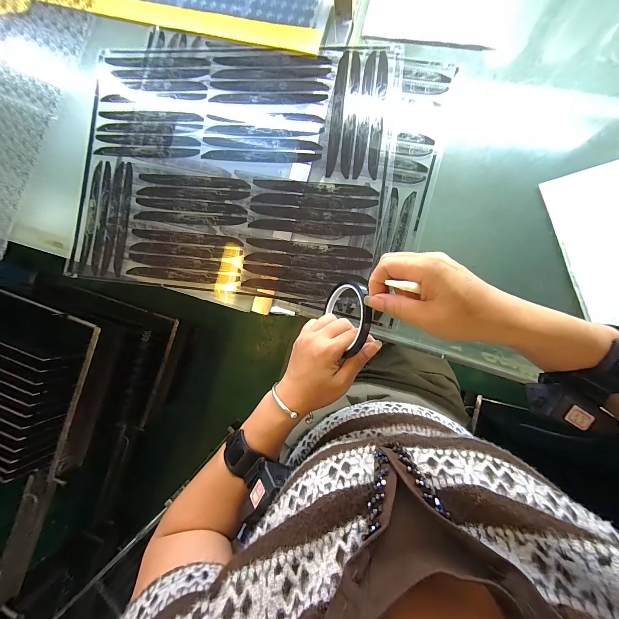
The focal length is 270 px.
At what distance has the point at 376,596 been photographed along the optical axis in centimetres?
15.8

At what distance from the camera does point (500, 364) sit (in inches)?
15.46

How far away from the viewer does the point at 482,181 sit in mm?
396

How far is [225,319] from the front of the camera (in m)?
1.33

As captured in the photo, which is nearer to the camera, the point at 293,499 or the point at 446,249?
the point at 293,499

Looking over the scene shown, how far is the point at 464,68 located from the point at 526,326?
0.42 metres

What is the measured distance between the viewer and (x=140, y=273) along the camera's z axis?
459mm

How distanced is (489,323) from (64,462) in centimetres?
99.0

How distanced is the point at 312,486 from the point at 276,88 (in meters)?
0.55

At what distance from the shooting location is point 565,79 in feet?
1.27

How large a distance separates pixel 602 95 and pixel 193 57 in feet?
2.05

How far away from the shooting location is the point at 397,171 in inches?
16.19

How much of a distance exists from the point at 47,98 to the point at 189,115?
0.28 metres

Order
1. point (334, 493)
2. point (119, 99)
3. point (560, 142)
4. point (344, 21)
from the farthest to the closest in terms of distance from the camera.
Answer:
point (119, 99)
point (344, 21)
point (560, 142)
point (334, 493)

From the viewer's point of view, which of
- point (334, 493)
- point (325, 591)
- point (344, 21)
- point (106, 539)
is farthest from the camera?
point (106, 539)

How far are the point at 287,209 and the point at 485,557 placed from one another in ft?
1.41

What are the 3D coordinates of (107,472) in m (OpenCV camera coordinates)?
(-0.736, 0.594, 0.985)

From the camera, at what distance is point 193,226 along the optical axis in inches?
17.75

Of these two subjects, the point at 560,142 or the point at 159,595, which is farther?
the point at 560,142

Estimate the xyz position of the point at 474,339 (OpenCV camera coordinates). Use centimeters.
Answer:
(14.2, 2.6, 23.4)

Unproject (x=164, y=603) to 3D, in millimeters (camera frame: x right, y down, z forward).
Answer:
(-110, 223, 205)

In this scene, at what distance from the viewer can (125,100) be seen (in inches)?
19.36

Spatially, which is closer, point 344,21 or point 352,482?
point 352,482
